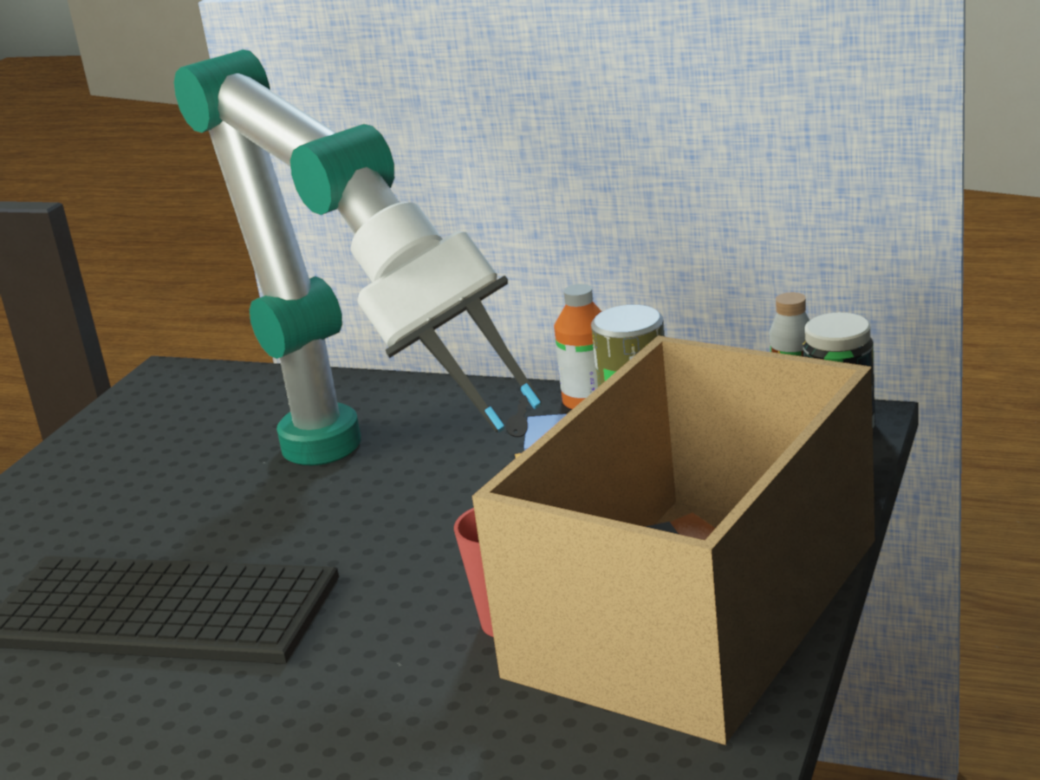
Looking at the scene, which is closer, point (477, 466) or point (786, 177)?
point (477, 466)

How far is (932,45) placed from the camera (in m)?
1.68

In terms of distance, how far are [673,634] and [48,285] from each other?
1.56 metres

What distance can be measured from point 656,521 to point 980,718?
103.7cm

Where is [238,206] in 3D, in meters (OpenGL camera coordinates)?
(-0.278, 0.181, -1.523)

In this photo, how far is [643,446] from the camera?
4.502 ft

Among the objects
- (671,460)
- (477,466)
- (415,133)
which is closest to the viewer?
(671,460)

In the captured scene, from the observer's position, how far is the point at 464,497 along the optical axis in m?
1.51

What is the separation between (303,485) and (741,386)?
1.572 feet

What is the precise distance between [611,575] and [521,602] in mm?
97

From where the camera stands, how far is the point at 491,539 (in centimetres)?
117.5

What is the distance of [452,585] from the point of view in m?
1.37

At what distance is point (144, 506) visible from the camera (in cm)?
156.7

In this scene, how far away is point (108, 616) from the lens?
136.0 centimetres

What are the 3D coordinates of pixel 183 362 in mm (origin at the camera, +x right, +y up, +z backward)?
(-412, 33, -1883)

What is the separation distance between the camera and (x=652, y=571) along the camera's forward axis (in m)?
1.10

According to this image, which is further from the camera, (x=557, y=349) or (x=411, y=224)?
(x=557, y=349)

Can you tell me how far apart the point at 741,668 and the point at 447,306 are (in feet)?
1.34

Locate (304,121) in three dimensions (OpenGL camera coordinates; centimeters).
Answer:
(-19.7, 24.6, -141.1)

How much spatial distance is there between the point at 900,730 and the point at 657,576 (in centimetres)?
114.9

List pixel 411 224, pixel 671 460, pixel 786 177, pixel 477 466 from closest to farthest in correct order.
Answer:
1. pixel 411 224
2. pixel 671 460
3. pixel 477 466
4. pixel 786 177

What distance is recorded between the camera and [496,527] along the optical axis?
3.826 ft

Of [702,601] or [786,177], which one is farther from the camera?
[786,177]
